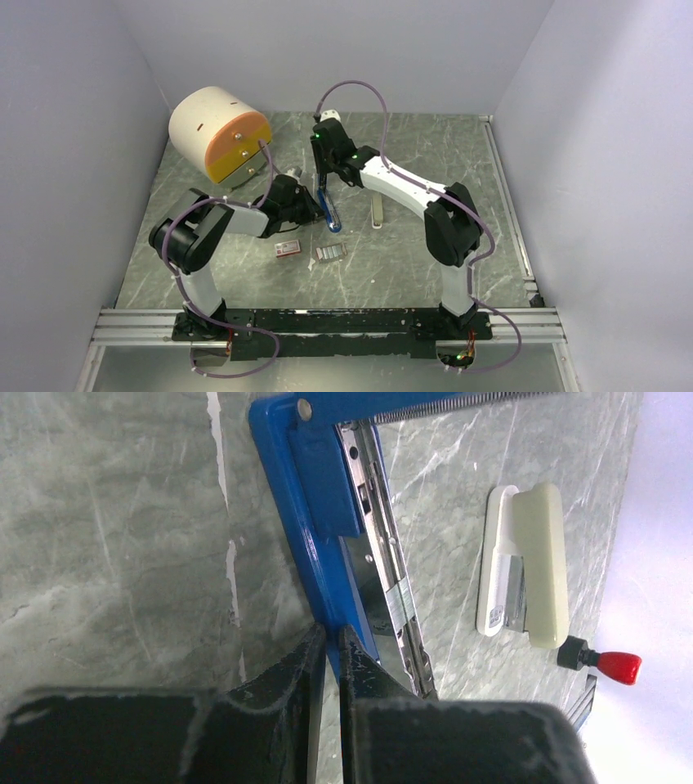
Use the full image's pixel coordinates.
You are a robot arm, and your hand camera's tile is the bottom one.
**Question:** Is the red-capped black cylinder at (608,664) found on the right side of the jaws from the camera's view? Return a boolean.
**Answer:** true

**Question:** what's the forward distance to the red-capped black cylinder at (608,664) from the fingertips along the gripper's pointing direction
Measure in inches.
**Answer:** 4.3

